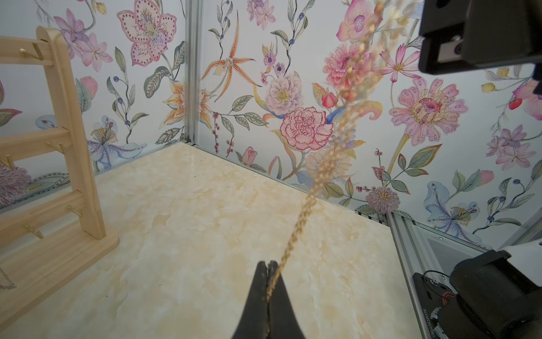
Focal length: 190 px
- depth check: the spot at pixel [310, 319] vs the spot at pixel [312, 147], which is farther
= spot at pixel [312, 147]
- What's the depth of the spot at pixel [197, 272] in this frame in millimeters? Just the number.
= 310
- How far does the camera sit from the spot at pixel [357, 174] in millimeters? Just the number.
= 586
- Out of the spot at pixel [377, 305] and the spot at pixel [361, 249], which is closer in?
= spot at pixel [377, 305]
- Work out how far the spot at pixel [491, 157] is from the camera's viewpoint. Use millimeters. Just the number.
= 460
